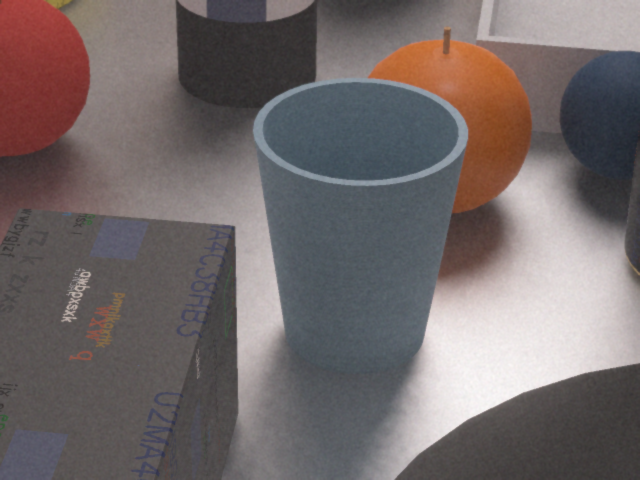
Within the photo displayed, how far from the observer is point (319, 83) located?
23.53 inches

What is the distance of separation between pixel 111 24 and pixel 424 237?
29.2 centimetres

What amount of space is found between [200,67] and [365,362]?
0.20 m

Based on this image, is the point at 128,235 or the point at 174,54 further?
the point at 174,54

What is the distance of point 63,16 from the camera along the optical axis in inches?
27.58

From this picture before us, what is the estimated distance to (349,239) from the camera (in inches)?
21.98

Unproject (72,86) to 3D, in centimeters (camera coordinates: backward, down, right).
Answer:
(-68.9, -6.0, -9.6)

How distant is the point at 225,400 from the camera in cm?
54.6

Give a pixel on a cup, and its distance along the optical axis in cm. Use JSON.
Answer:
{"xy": [358, 230], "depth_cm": 55.6}

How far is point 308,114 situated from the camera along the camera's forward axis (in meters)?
0.60

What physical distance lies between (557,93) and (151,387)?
30.6cm

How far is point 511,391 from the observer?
590 mm

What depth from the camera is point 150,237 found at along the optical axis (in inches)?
20.89

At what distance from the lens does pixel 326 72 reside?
77.5 centimetres

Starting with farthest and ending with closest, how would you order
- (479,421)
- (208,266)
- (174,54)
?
1. (174,54)
2. (479,421)
3. (208,266)

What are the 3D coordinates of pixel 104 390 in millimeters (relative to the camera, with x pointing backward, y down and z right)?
(-469, 40, -57)

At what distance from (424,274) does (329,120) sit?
6.4 cm

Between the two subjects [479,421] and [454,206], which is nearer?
[479,421]
